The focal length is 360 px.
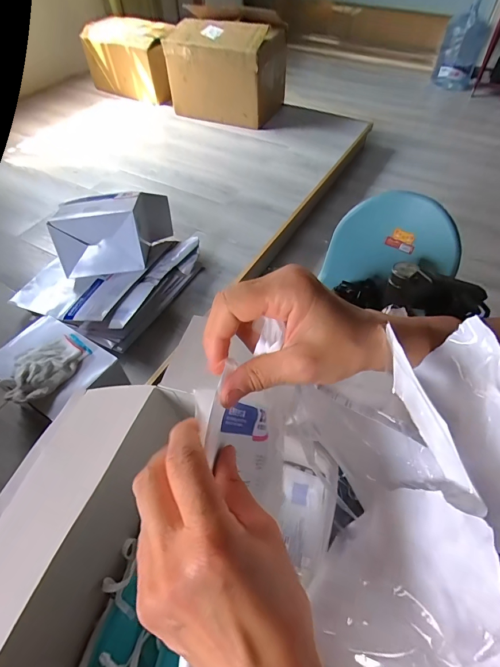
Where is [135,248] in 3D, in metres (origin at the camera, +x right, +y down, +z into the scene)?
(-0.344, -0.255, 1.087)

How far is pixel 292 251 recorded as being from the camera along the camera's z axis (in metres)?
1.53

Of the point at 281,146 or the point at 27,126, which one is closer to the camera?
the point at 281,146

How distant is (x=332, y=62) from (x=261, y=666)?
9.358 feet

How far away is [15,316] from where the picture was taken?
107.2 centimetres

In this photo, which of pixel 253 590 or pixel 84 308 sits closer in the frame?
pixel 253 590

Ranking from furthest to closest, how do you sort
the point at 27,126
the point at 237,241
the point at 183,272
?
the point at 27,126
the point at 237,241
the point at 183,272

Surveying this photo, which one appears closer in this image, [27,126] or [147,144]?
[147,144]

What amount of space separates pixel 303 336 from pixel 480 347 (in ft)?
0.40

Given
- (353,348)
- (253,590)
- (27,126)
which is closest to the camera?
(253,590)

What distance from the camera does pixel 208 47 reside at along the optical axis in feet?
4.71

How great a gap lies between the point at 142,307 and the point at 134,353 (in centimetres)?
13.3

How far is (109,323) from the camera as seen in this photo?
1.00 metres

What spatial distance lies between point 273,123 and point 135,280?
44.54 inches

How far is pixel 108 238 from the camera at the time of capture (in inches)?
42.01

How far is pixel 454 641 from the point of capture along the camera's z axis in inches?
6.71

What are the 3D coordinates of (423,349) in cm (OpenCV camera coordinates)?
(13.0, 1.2, 27.1)

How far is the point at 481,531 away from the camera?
0.573ft

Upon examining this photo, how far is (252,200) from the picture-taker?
1.45 metres

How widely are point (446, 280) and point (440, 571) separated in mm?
231

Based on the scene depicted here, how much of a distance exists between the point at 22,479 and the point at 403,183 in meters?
1.89

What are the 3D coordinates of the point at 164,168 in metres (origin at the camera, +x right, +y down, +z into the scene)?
(-0.372, -0.712, 1.562)

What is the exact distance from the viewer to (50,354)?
803mm
